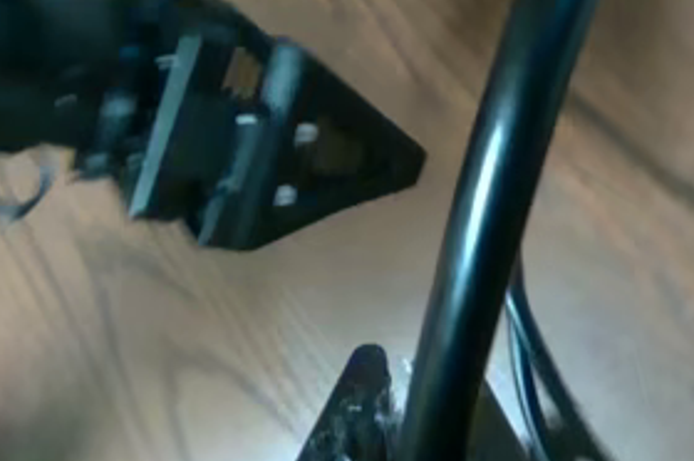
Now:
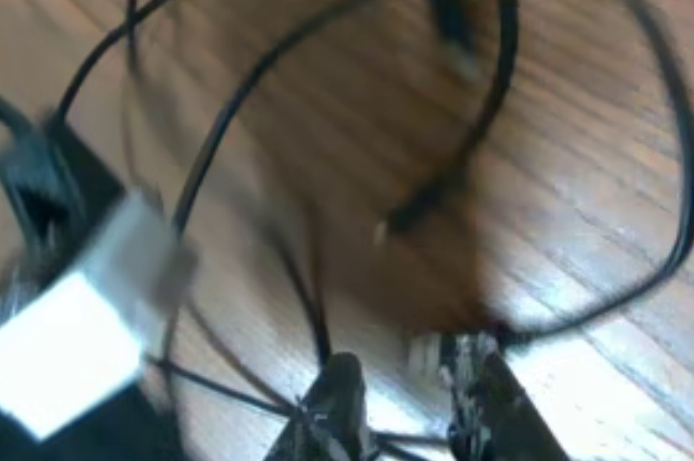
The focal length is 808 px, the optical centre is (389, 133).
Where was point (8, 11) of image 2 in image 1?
[383, 66]
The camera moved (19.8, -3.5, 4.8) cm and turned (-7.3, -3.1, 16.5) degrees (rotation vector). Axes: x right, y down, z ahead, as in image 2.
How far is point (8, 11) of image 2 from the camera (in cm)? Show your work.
Match in image 1: (383, 66)
Lens distortion: small
Corrected for the turn = (383, 66) rotated by (7.3, 3.1, -16.5) degrees = (392, -40)
Parallax in x = 392 - 8 = 384 px
Pixels from centre = 392 - 389 = 3 px
Depth = (focal length * move right - pixels from centre * move ahead) / parallax = (808 * 19.8 - 3 * 4.8) / 384 = (15998.4 - 14.4) / 384 = 15984 / 384 = 41.6 cm
